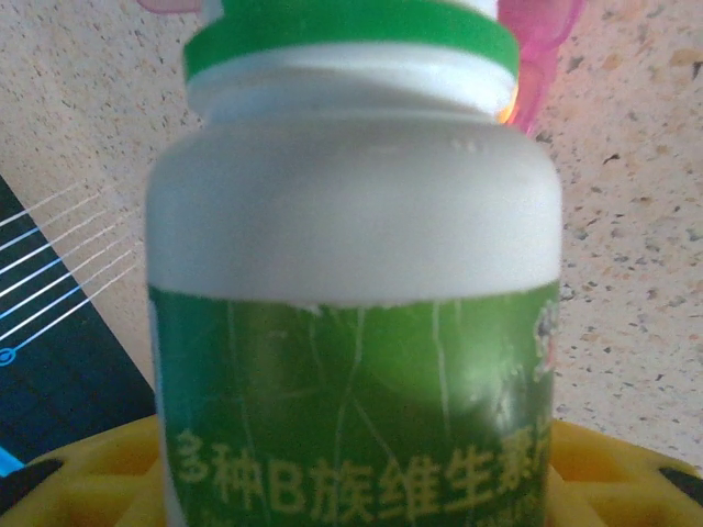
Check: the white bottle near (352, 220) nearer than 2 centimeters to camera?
Nope.
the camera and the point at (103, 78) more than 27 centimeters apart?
Nope.
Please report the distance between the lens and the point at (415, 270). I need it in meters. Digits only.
0.042
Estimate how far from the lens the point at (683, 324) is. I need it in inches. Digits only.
4.3
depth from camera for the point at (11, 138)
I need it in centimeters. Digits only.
28.6
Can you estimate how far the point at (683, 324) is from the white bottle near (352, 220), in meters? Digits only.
0.112
